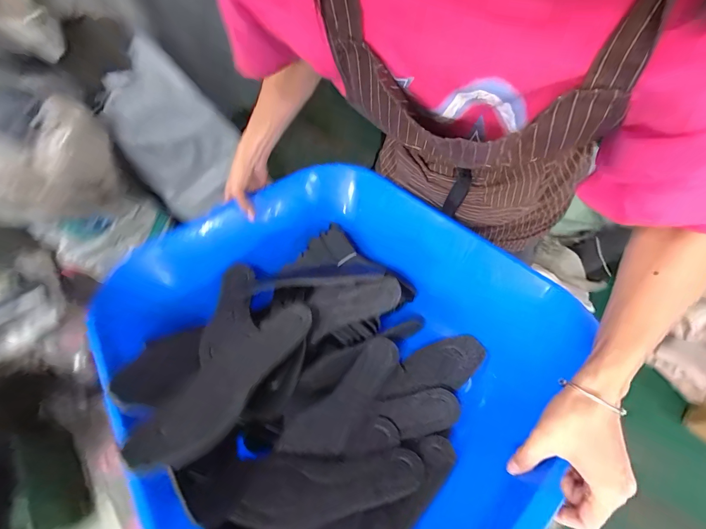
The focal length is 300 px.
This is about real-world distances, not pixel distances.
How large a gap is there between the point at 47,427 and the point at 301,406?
1.406ft

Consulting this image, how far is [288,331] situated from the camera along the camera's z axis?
0.43 meters

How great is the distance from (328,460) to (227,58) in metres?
1.95

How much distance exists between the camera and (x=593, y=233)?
1.20m

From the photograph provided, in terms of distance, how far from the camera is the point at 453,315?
526 mm

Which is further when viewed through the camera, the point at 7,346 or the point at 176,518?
the point at 7,346

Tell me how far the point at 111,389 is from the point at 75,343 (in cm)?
34.1

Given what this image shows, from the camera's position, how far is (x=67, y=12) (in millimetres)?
979

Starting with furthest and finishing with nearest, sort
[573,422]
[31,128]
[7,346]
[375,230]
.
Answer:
[31,128], [375,230], [7,346], [573,422]

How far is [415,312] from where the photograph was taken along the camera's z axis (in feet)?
1.82

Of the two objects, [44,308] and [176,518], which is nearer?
[176,518]

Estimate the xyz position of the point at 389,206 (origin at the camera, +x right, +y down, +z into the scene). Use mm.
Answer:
(72, -116, 595)

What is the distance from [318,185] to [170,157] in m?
0.76

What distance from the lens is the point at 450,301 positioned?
531 millimetres

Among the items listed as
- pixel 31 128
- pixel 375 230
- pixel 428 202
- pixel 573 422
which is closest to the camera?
pixel 573 422

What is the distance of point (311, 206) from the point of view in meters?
0.61

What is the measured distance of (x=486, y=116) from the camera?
0.828 feet

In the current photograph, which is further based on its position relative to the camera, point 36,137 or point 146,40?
point 146,40

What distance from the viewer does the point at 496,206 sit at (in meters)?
0.47

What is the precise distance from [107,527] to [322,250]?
566mm

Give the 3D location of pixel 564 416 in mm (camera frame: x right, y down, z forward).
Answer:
(195, 140, 276)

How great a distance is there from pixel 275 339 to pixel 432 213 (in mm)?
348

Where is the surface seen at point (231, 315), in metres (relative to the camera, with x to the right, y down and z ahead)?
(-0.199, 0.083, 0.493)
